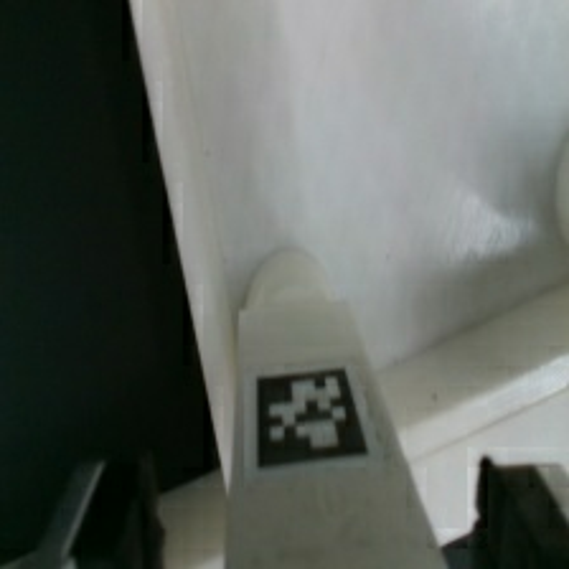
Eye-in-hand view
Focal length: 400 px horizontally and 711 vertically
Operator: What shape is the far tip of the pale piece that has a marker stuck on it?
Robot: The far tip is rounded, like a dome.
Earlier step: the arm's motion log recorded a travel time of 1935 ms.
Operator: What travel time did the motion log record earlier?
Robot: 1935 ms
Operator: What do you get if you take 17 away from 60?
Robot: Taking 17 away from 60 leaves 43.
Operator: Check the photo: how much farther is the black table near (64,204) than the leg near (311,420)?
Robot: 0.052 m
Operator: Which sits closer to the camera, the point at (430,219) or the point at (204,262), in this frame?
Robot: The point at (204,262)
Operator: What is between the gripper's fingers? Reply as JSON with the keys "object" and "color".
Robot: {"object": "tapered piece with a printed tag", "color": "white"}
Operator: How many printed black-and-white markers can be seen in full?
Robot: There is one printed marker.
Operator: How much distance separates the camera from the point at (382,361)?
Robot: 0.151 m
